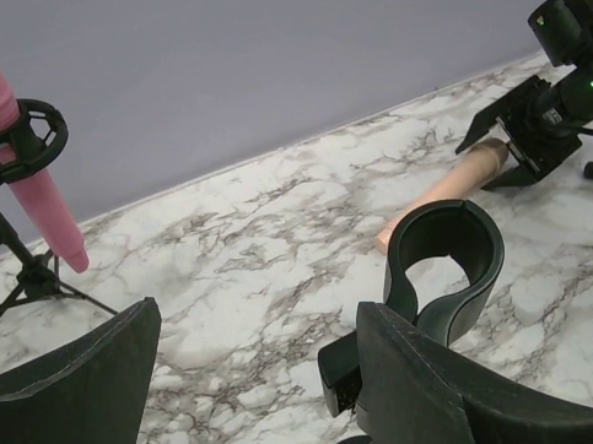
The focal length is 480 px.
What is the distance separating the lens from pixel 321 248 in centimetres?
61.1

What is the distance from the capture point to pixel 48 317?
22.26 inches

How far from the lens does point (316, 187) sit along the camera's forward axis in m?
0.685

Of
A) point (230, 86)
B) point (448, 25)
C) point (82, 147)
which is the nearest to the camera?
point (82, 147)

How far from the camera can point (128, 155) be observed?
0.640m

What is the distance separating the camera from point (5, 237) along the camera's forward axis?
476 mm

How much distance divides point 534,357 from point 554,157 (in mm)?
242

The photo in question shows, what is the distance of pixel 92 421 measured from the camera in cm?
9.3

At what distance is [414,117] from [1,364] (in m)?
0.665

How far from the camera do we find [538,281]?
56.0 cm

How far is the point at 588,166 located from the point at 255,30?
1.559 ft

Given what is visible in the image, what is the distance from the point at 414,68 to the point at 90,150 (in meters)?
0.499

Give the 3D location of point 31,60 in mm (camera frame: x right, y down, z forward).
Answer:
(-283, -172, 512)

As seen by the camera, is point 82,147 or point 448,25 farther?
point 448,25

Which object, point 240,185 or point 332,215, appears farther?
point 240,185

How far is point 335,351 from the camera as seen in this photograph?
0.171m

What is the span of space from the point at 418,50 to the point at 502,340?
45.8 centimetres

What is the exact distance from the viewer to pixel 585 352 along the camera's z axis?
19.60 inches

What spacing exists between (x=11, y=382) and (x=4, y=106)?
0.327 meters

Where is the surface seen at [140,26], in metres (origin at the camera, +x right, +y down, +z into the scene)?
(-0.174, -0.218, 0.543)

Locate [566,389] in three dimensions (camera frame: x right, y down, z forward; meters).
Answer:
(0.269, 0.167, 0.473)

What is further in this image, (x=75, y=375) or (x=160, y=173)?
(x=160, y=173)

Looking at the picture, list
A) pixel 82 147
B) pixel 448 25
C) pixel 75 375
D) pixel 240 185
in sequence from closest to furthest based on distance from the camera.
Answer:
1. pixel 75 375
2. pixel 82 147
3. pixel 240 185
4. pixel 448 25
